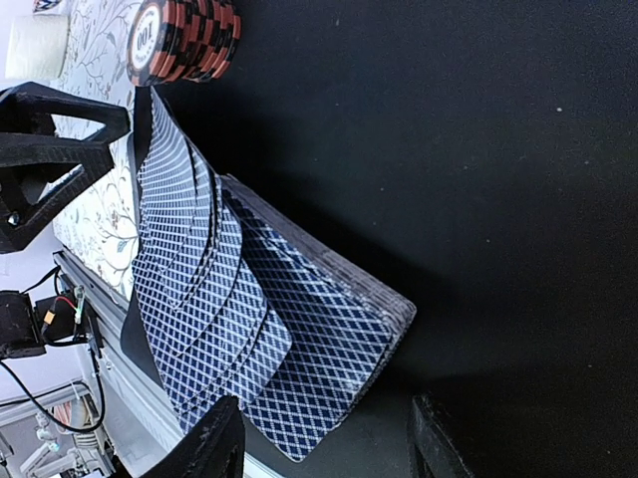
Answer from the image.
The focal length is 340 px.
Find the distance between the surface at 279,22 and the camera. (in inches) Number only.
4.1
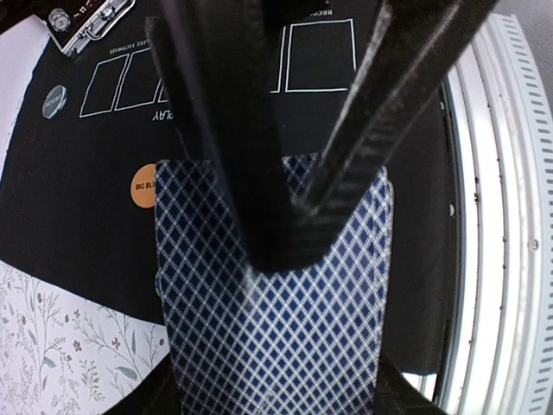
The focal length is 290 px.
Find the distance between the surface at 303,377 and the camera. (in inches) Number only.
2.7
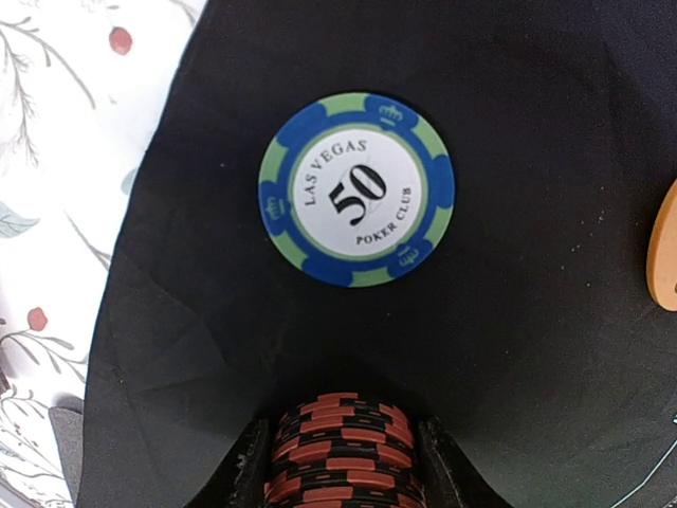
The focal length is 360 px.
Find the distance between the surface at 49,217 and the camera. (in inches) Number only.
2.9
